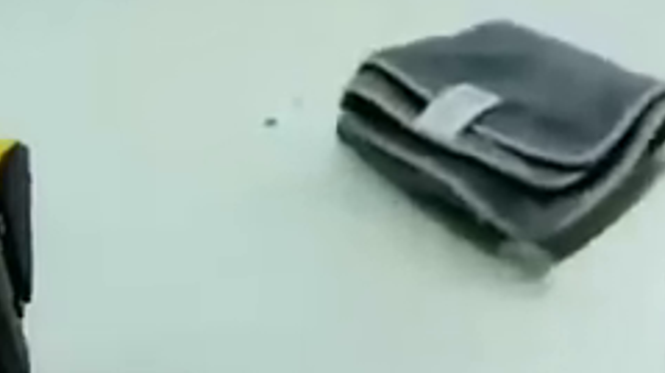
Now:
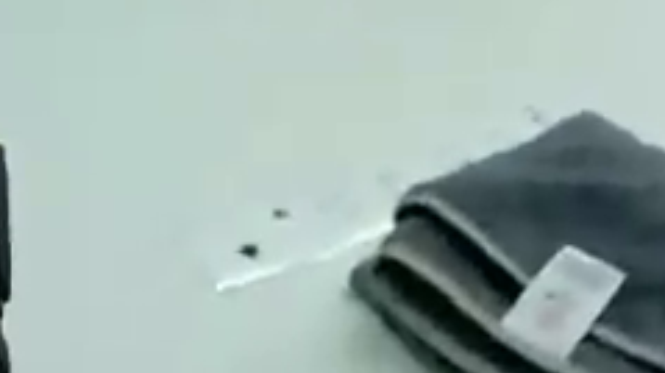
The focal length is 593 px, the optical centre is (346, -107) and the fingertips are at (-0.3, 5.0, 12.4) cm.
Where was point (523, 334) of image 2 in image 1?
[428, 127]
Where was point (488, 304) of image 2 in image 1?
[409, 114]
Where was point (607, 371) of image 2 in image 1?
[484, 150]
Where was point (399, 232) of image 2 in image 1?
[359, 80]
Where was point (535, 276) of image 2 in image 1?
[439, 97]
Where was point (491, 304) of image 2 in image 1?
[411, 113]
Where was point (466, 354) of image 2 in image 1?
[394, 145]
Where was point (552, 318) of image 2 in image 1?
[446, 118]
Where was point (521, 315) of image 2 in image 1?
[428, 118]
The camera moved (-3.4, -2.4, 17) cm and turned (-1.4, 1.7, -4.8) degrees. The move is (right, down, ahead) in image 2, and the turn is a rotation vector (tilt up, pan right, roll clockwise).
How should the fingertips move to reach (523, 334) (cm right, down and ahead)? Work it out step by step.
Match in image 1: (428, 127)
Lens distortion: too large to triangulate
Estimated depth ~ 15.7 cm
Right of the camera ~ 6.2 cm
Down from the camera ~ 15.4 cm
Offset = (right, down, depth) - fingertips = (6.2, 15.4, 15.7) - (-0.3, 5.0, 12.4) = (6.5, 10.4, 3.3) cm
If I closed now, would that point be between the fingertips? no
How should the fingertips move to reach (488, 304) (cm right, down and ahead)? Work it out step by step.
Match in image 1: (409, 114)
Lens distortion: too large to triangulate
Estimated depth ~ 17.3 cm
Right of the camera ~ 5.2 cm
Down from the camera ~ 15.0 cm
Offset = (right, down, depth) - fingertips = (5.2, 15.0, 17.3) - (-0.3, 5.0, 12.4) = (5.5, 10.0, 4.9) cm
If I closed now, would that point be between the fingertips? no
